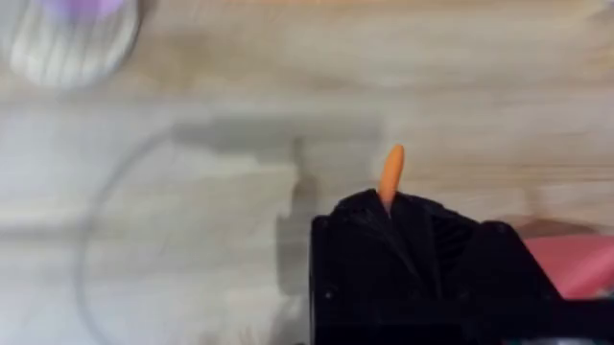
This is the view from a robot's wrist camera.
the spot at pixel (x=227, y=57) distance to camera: 0.275 metres
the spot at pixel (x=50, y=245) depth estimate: 0.260 metres
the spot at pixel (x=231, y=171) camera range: 0.277 metres
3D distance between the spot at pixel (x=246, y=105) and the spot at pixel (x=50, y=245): 0.180 metres
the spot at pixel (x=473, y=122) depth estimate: 0.303 metres
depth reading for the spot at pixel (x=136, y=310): 0.267 metres
